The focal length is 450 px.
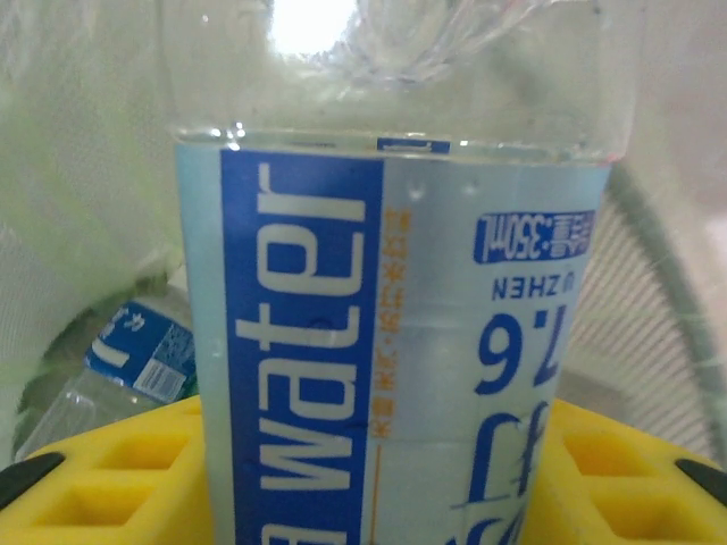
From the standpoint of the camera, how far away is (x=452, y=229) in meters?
0.052

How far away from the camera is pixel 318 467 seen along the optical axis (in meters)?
0.058

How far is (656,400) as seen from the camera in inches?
5.84

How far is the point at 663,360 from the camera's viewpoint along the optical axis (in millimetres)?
146

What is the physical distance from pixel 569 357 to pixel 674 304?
0.140 feet

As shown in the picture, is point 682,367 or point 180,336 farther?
point 180,336

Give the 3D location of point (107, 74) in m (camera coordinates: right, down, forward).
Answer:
(-0.069, -0.053, 0.119)

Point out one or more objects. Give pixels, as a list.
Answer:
- clear plastic bottle (386, 342)

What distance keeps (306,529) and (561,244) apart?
0.051 meters

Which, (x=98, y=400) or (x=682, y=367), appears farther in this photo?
(x=98, y=400)

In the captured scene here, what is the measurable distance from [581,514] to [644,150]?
1.161 ft

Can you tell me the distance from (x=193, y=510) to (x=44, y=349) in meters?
0.273

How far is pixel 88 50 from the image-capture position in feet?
0.360

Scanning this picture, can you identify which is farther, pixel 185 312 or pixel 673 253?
pixel 185 312

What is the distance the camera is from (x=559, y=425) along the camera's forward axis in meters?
0.073

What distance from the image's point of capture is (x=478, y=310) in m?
0.055

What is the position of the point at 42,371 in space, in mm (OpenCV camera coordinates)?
(-200, 63, 275)

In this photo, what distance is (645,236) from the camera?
0.468ft
